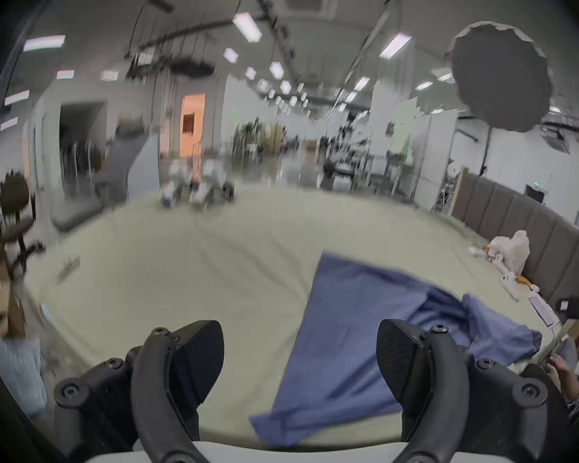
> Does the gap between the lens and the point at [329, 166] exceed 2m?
Yes
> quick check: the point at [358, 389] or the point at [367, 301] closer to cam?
point at [358, 389]
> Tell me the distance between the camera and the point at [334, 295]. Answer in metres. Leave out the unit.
0.403
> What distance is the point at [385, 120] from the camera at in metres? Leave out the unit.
4.908
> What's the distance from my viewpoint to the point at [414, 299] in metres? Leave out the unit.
0.386
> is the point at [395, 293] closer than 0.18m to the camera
No
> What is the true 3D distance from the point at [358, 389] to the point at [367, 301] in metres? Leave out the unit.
0.201
